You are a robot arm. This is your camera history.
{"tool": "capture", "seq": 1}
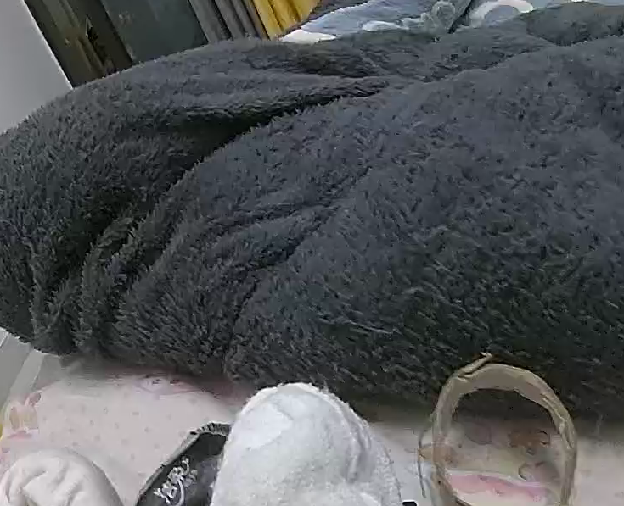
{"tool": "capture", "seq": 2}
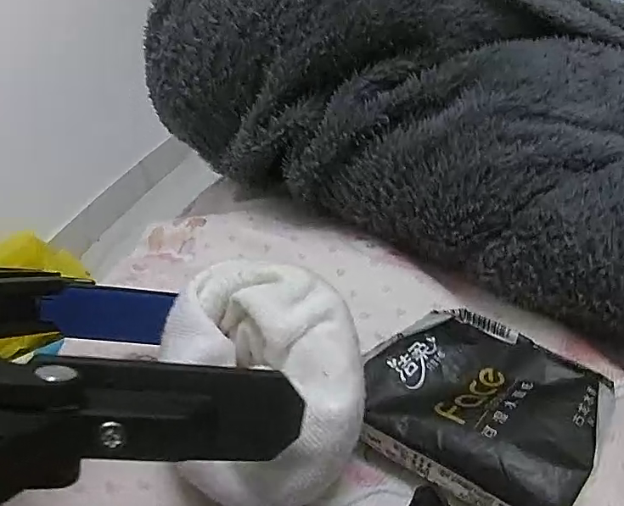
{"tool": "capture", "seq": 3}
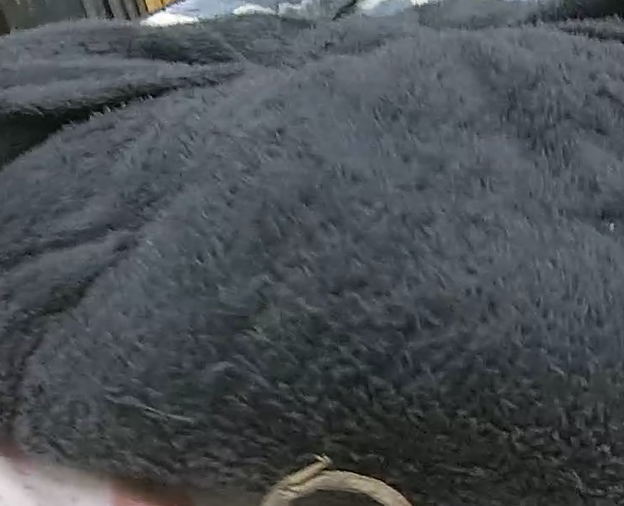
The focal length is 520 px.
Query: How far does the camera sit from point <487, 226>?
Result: about 109 millimetres
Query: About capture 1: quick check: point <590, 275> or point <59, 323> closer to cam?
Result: point <590, 275>
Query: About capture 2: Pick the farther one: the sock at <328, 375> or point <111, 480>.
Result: point <111, 480>
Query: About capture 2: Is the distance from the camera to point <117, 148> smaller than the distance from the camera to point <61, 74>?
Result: no
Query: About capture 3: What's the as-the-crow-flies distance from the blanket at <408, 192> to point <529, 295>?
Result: about 36 millimetres
